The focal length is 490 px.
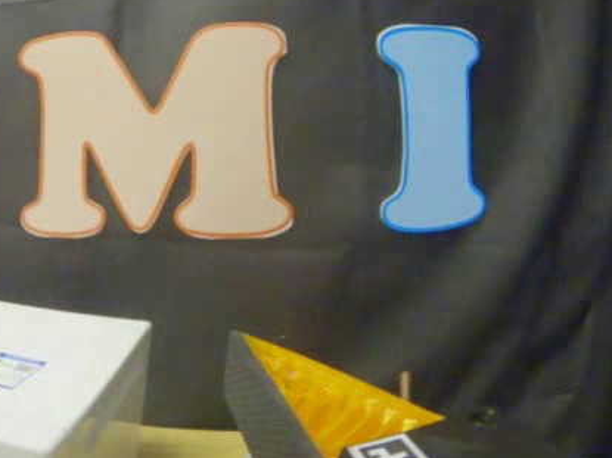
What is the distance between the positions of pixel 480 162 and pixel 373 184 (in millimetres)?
171

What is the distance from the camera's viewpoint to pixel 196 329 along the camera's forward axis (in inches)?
24.29

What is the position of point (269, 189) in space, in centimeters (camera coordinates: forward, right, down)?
(60.0, -4.7, -5.7)

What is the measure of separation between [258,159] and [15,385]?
415 mm

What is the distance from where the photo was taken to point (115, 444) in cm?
37.5

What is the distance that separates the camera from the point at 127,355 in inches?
15.46

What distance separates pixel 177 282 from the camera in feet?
1.98

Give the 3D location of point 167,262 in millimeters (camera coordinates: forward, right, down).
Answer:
(599, -178, 52)

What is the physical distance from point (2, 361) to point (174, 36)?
497mm

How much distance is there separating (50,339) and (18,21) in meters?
0.53

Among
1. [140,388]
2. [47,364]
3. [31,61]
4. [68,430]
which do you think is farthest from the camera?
[31,61]

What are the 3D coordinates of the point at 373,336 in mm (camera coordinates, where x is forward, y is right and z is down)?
(656, 106, 170)

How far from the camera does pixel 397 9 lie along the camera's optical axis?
0.60m

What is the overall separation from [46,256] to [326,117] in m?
0.44

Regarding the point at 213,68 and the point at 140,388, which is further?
the point at 213,68

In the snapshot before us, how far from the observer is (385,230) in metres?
0.64

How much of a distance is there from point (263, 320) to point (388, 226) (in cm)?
21.4

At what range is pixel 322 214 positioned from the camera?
2.025ft

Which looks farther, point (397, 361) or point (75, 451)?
point (397, 361)

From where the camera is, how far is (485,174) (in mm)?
650

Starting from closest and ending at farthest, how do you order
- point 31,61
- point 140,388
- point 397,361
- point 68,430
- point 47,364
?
point 68,430 → point 47,364 → point 140,388 → point 31,61 → point 397,361

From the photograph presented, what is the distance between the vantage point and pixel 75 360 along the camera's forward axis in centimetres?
35.5
